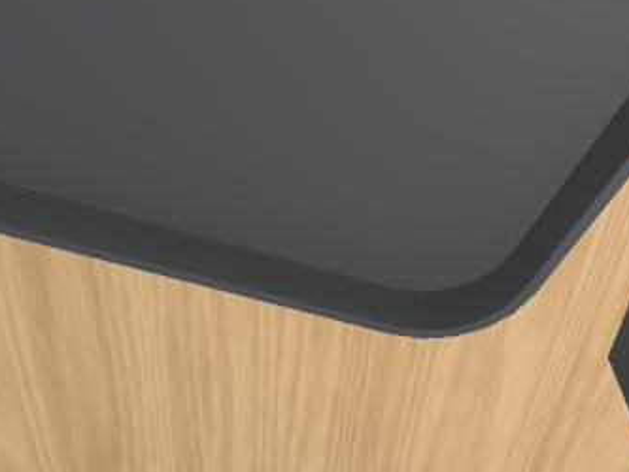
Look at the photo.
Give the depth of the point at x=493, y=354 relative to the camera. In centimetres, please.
27.3
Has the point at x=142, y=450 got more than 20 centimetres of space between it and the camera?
yes
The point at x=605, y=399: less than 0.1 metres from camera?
no
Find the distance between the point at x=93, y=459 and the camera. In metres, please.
0.323
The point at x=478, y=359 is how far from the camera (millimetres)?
275
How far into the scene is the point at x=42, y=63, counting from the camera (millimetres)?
192
